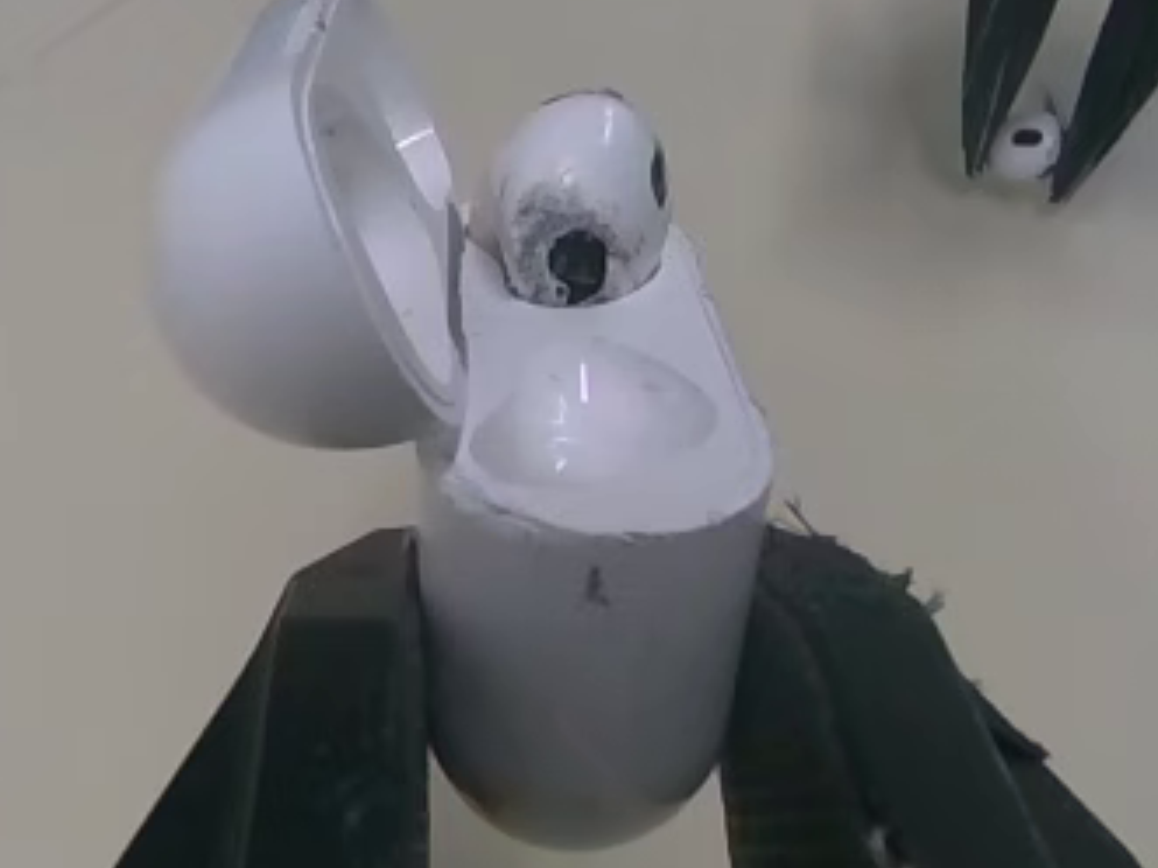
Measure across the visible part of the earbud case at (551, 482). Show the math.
Real span ~ 5.1 cm
Edge pixels: (256, 28), (720, 741)
Span in the image = sqrt((720 - 256)**2 + (741 - 28)**2) = 851 px
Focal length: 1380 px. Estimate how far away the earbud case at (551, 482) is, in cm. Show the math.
Distance from the camera = focal length * real span / span in the image = 1380 * 5.1 / 851 = 8.3 cm
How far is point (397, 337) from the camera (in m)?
0.077
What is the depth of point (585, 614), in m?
0.074
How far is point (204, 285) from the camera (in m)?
0.076
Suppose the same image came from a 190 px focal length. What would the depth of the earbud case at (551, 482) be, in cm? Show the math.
Distance from the camera = focal length * real span / span in the image = 190 * 5.1 / 851 = 1.1 cm
